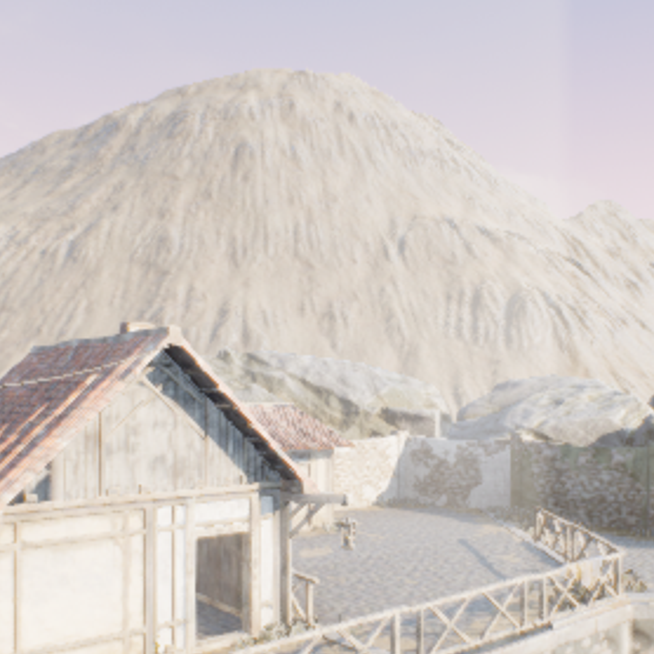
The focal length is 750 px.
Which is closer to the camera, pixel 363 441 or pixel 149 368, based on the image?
pixel 149 368

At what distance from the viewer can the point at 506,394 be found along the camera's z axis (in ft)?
124

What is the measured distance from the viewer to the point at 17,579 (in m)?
12.3

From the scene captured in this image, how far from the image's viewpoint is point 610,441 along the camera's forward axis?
99.8 ft

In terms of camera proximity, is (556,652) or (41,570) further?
(556,652)

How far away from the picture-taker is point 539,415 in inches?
1273

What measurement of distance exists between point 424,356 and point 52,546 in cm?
4733

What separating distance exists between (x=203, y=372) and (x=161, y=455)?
1.75 metres

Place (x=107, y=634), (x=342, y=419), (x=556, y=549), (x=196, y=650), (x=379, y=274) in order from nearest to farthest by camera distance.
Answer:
(x=107, y=634)
(x=196, y=650)
(x=556, y=549)
(x=342, y=419)
(x=379, y=274)

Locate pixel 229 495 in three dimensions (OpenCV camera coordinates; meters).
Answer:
(-1.85, 3.33, 14.65)

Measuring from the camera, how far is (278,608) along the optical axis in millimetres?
15099

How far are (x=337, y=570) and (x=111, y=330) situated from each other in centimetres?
4587

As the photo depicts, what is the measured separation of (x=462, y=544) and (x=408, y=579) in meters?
5.05

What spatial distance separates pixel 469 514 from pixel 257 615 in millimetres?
16969

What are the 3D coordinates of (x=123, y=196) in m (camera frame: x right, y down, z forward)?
(-20.41, -12.91, 81.03)

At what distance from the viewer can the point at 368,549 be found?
23.3 metres

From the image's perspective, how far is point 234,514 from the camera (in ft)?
48.3

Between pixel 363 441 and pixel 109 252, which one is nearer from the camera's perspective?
pixel 363 441

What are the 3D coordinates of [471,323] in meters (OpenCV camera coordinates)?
(12.20, -0.08, 61.88)

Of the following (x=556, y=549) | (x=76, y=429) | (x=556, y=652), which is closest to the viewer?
(x=76, y=429)

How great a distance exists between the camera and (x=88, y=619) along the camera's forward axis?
1293 centimetres

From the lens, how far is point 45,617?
12547 mm

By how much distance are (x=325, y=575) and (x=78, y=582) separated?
28.1 feet
